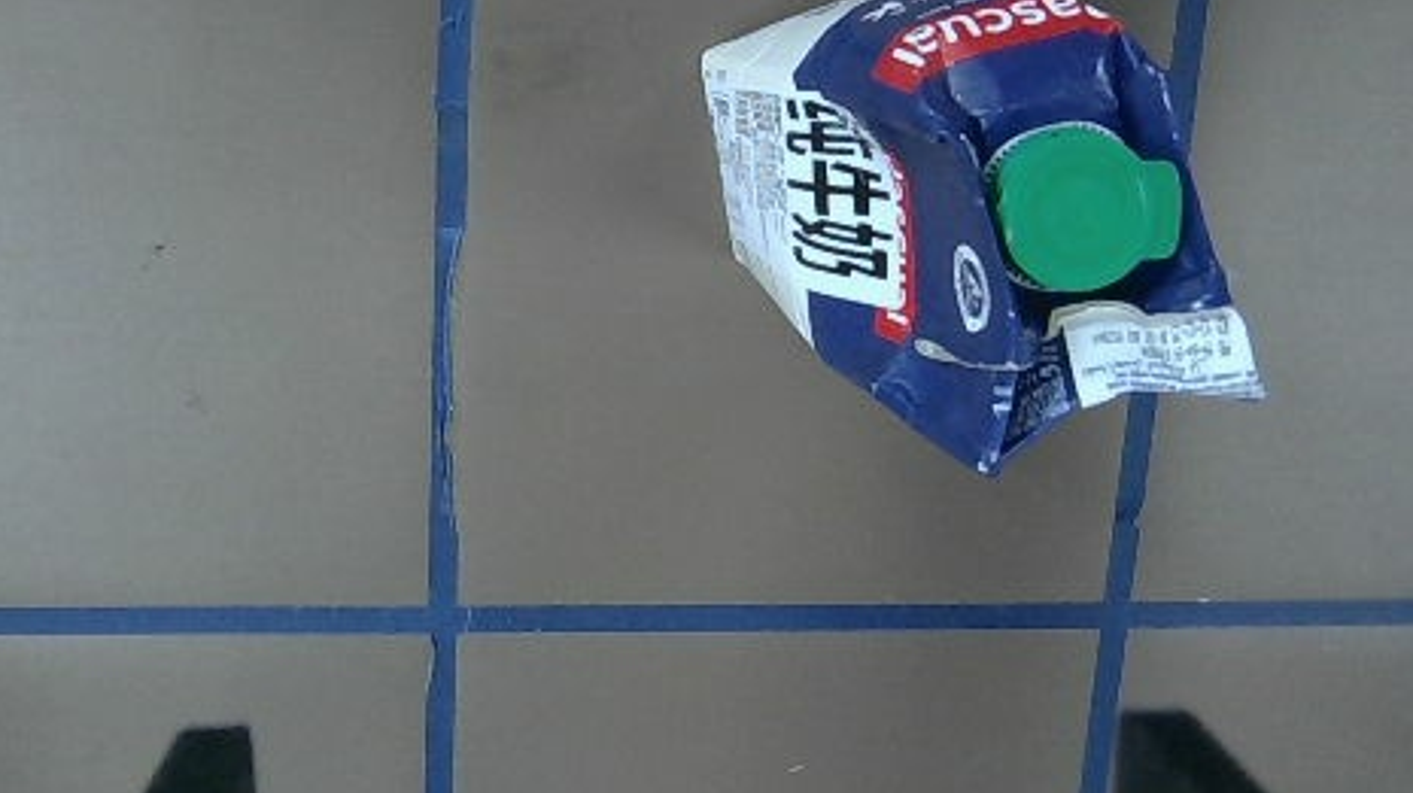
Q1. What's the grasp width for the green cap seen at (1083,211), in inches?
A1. 1.4 in

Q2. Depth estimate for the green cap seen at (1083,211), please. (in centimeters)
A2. 26.5 cm

